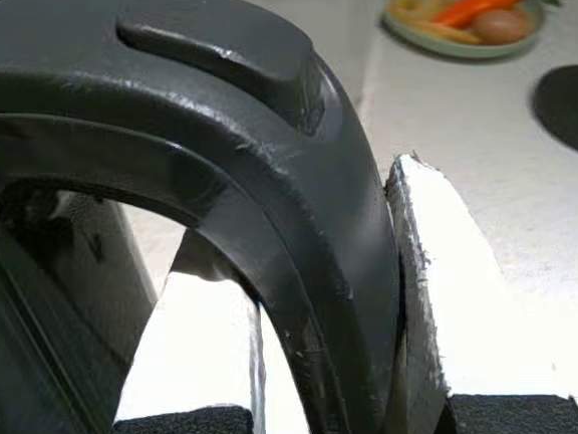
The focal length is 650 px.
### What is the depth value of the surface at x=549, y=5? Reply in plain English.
Close to 80.9 cm.

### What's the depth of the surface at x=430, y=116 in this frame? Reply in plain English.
Roughly 65.2 cm from the viewpoint.

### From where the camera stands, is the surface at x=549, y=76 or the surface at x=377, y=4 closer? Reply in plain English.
The surface at x=377, y=4 is nearer the lens.

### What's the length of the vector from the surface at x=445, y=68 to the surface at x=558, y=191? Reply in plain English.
Around 19.5 cm, point to point.

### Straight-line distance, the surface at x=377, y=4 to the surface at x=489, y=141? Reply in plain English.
The distance is about 23.8 cm.

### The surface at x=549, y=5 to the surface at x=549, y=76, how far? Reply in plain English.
Estimated: 17.0 cm.

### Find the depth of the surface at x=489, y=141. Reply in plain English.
It's 63.5 cm away.

